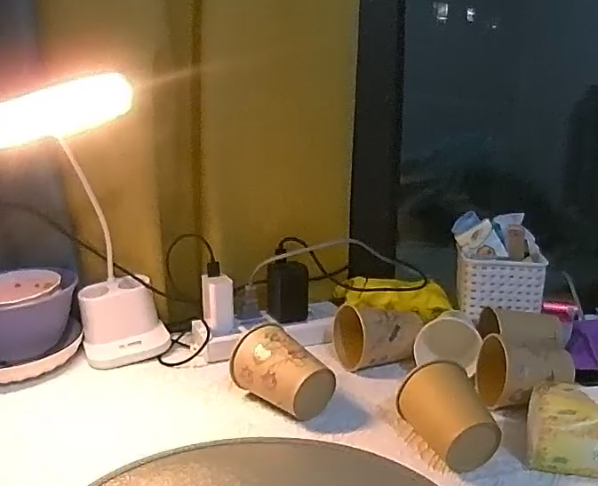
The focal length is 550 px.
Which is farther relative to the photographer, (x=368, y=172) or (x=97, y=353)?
(x=368, y=172)

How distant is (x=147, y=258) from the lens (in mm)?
654

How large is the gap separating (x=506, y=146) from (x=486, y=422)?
50.7 cm

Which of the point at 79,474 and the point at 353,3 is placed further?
the point at 353,3

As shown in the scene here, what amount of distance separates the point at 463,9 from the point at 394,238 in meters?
0.348

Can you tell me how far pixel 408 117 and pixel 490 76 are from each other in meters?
0.149

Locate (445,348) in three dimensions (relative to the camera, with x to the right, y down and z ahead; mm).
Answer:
(156, 109, 562)

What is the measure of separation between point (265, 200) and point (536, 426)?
40.1cm

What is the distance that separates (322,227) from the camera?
679 mm

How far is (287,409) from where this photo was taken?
476 millimetres

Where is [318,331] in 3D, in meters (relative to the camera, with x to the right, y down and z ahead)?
(0.024, 0.107, 0.655)

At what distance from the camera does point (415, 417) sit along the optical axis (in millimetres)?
429

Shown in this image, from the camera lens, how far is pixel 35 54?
0.560 m

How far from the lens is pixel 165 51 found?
590 mm

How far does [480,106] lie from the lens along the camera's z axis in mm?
746

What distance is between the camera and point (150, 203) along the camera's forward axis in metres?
0.632

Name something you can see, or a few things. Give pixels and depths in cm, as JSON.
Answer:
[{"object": "power strip", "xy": [320, 326], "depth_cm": 65.5}, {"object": "plate", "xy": [15, 370], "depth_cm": 53.1}, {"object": "plain cup", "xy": [450, 414], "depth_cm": 40.0}, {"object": "patterned cup", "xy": [281, 368], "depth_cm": 48.0}, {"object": "lit desk lamp", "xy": [107, 290], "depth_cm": 63.9}]

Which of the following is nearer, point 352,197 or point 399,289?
point 399,289
